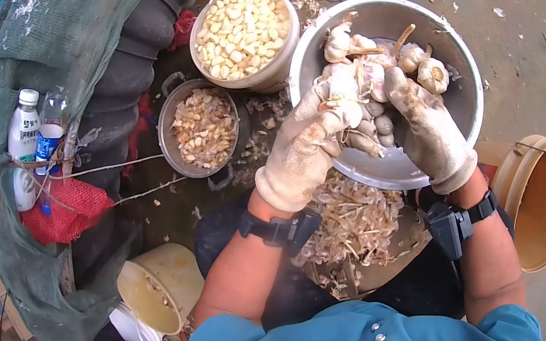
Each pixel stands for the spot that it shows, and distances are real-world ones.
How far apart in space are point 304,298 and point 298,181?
0.25 metres

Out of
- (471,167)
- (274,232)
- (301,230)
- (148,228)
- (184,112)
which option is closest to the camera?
(471,167)

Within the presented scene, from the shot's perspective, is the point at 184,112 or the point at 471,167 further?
the point at 184,112

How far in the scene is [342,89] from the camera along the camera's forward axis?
0.767ft

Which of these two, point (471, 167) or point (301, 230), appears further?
point (301, 230)

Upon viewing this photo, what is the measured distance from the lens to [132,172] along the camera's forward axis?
0.92 m

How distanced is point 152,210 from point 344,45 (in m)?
0.94

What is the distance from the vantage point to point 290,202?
0.829ft

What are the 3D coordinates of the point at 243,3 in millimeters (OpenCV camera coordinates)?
(-77, -396, 466)

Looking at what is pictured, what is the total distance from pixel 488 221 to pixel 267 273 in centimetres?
27.5

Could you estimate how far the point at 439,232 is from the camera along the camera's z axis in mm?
197

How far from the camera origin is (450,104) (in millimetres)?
328

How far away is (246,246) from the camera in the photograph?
0.883ft

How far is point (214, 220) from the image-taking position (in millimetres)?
343

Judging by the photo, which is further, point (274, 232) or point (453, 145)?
point (274, 232)

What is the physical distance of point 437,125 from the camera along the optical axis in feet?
0.60

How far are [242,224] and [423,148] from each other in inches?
8.41

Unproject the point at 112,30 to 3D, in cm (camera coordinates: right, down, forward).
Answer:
(-25.7, -21.8, 26.5)

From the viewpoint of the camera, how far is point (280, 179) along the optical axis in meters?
0.24

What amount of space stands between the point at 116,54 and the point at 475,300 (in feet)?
2.38

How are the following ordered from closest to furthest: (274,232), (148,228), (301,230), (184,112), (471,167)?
1. (471,167)
2. (274,232)
3. (301,230)
4. (184,112)
5. (148,228)

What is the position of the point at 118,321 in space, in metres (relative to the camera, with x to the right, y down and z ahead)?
(-0.704, 0.662, 0.737)

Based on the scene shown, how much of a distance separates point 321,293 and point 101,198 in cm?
44.2
